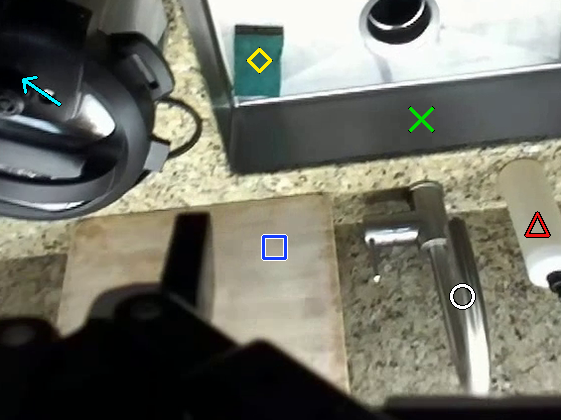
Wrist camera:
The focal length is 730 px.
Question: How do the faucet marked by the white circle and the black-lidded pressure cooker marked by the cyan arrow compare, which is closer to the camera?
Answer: black-lidded pressure cooker

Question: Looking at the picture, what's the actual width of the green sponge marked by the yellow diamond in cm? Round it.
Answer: 6

